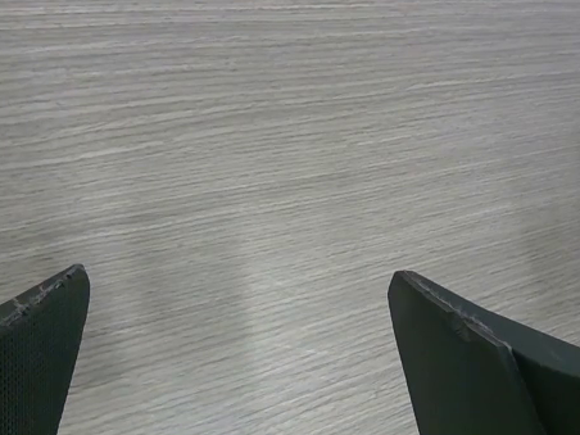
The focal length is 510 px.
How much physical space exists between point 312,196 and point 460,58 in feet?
0.474

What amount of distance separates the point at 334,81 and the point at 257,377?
0.534 ft

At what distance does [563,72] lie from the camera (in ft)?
1.208

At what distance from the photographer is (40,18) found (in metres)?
0.217

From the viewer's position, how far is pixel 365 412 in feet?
0.867

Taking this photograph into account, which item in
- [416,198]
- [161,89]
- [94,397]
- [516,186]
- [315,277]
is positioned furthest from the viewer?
[516,186]

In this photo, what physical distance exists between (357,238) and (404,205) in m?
0.038

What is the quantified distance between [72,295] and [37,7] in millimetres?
153

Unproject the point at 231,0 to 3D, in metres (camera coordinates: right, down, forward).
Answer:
(-0.030, -0.113, 0.260)

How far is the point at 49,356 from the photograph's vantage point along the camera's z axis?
115mm

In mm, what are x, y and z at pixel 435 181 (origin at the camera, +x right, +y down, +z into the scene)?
(86, -21, 304)

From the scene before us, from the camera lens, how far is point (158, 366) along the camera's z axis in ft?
0.725

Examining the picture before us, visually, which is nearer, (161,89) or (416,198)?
(161,89)

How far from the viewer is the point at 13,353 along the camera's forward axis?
0.097m

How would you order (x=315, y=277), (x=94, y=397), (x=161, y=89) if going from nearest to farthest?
(x=94, y=397), (x=161, y=89), (x=315, y=277)

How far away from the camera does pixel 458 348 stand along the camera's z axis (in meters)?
0.106

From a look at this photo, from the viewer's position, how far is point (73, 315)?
133 mm

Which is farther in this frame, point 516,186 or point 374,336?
point 516,186

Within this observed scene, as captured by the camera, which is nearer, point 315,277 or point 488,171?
point 315,277

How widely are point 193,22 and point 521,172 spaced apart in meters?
0.228

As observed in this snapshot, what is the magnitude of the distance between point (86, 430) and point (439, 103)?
0.261 metres

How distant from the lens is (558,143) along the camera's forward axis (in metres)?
0.357

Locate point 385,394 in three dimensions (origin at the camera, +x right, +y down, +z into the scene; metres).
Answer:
(0.051, 0.094, 0.271)
